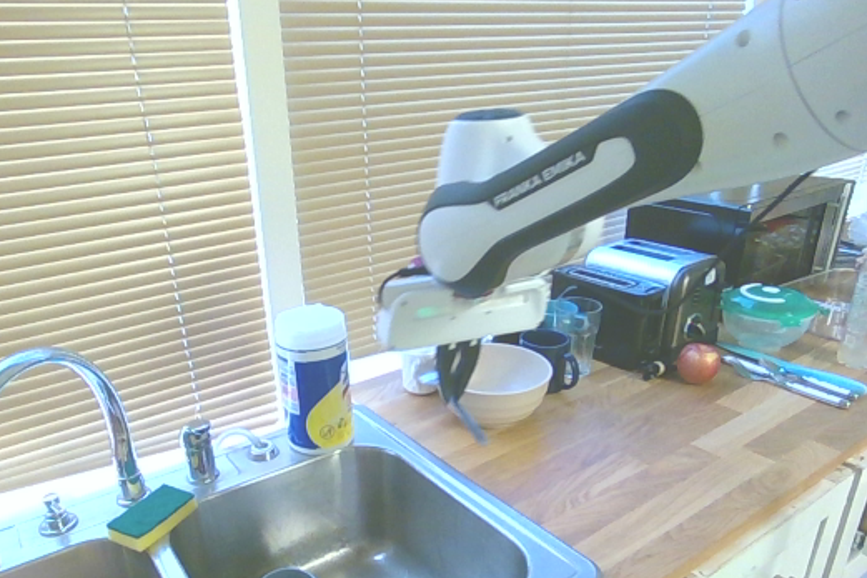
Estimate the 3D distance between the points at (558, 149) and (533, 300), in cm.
31.8
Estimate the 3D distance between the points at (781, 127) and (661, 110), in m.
0.065
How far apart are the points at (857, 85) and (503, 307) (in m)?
0.424
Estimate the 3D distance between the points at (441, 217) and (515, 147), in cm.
12.0
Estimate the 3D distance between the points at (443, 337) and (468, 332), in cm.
3.1
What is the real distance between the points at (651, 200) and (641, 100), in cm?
6.6
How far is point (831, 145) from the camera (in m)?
0.377
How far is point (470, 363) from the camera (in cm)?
79.2
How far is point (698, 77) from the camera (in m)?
0.397
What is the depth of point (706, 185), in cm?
42.1
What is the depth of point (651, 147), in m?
0.407
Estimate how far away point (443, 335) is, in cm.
74.6
